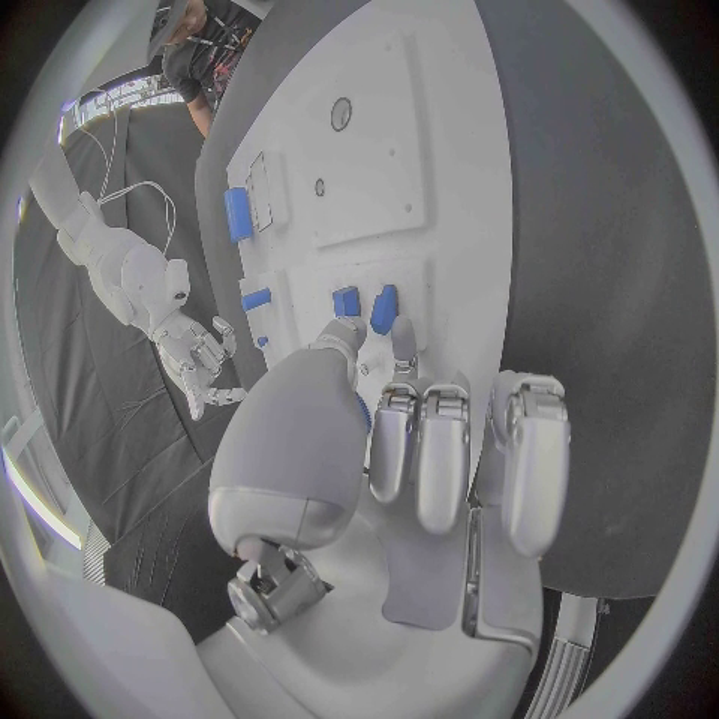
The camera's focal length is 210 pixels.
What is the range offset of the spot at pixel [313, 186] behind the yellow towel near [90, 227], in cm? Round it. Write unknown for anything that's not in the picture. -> unknown
Estimate the camera's range to the spot at pixel [304, 259]. Use cm. Round it. -> roughly 20 cm
Is there a small blue peg in this image? Answer yes or no. -> yes
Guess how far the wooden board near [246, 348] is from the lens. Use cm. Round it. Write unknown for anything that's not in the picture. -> unknown
